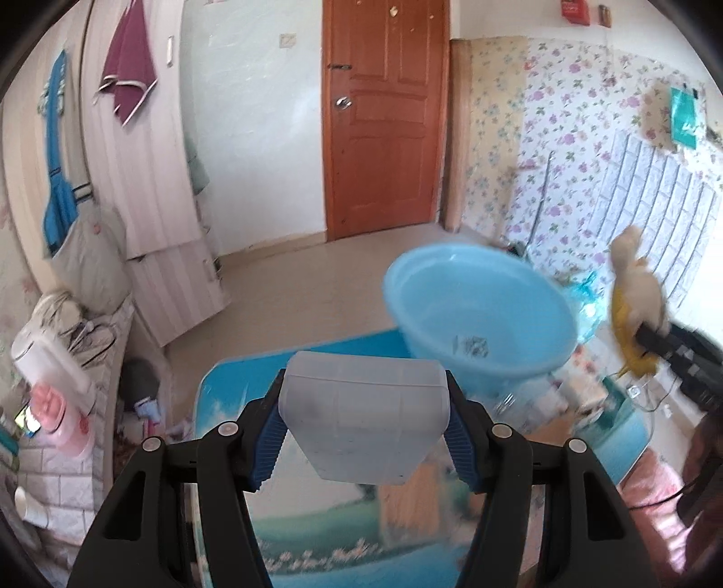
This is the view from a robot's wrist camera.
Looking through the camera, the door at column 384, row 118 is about one hundred forty-two centimetres away.
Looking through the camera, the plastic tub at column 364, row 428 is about eight centimetres away.
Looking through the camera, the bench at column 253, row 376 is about thirty-three centimetres away.
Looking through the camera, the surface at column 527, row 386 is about twenty-eight centimetres away.
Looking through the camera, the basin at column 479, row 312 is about forty-one centimetres away.
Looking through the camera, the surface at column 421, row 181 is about one hundred eighty-two centimetres away.
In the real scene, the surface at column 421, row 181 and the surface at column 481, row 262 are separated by one hundred sixty-four centimetres, point to point.
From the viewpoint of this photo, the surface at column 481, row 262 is forty-one centimetres away.
